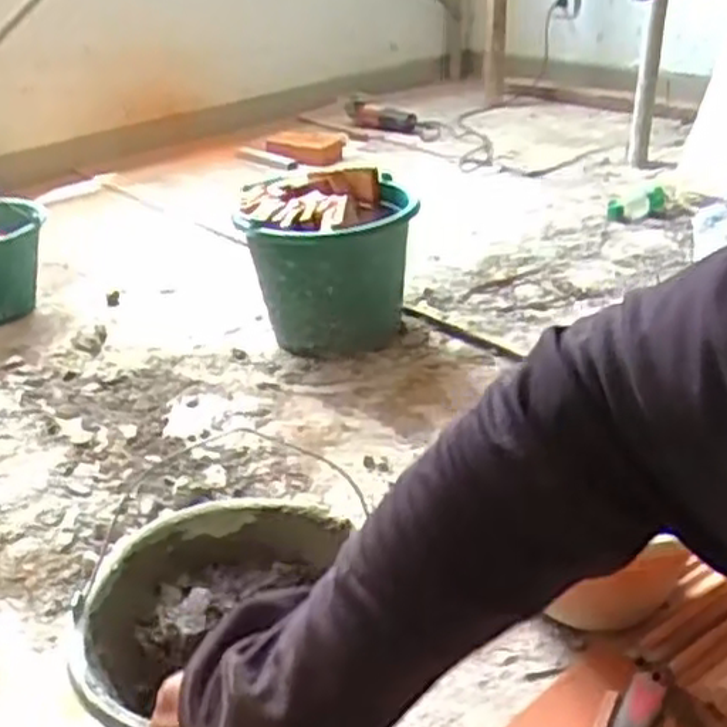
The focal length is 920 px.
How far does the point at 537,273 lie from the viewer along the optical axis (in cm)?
169.1

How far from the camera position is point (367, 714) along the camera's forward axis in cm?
42.5

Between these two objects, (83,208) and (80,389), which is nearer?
(80,389)

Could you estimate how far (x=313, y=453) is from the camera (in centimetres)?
123.9

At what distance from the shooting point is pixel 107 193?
227.0cm

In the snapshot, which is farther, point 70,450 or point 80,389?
point 80,389

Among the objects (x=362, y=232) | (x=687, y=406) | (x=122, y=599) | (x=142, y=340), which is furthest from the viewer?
(x=142, y=340)

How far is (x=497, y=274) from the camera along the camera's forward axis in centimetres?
172.3

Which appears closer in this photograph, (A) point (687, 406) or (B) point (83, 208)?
(A) point (687, 406)

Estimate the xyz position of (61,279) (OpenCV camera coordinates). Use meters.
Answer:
(-0.613, -0.171, 1.847)

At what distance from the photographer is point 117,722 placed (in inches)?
25.14

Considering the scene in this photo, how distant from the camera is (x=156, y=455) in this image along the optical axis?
1261mm

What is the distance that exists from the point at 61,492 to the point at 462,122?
178.8 cm

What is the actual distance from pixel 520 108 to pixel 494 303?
129.8 centimetres

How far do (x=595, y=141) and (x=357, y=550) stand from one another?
221.9cm

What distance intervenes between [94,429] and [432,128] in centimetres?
148.9

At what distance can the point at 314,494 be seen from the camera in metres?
1.169

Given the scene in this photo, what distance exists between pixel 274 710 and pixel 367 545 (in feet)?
0.286

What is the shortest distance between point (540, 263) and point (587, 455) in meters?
1.425

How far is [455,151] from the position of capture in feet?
7.930

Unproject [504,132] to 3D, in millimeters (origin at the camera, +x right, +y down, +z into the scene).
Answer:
(390, -638, 2574)

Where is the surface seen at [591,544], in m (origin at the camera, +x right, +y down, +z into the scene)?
(0.100, 0.080, 0.407)

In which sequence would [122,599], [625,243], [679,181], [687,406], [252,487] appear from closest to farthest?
[687,406], [122,599], [252,487], [625,243], [679,181]
